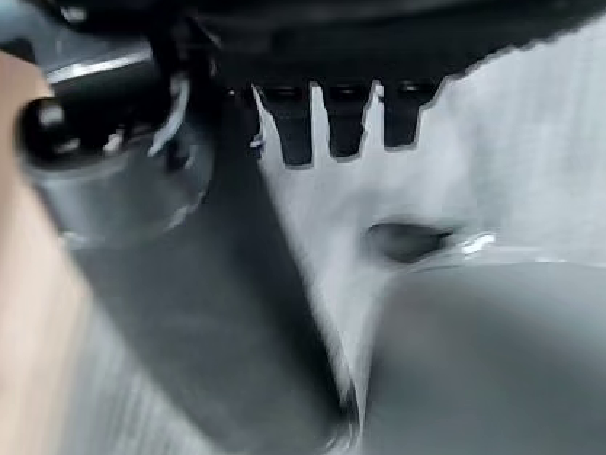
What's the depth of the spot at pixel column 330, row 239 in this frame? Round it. 61 cm
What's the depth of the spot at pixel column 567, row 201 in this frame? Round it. 55 cm
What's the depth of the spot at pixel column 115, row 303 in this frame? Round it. 7 cm
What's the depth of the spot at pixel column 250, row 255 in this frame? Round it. 8 cm
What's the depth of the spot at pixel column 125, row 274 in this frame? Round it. 7 cm
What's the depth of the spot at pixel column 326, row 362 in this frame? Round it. 12 cm
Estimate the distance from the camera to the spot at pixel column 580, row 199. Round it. 55 cm
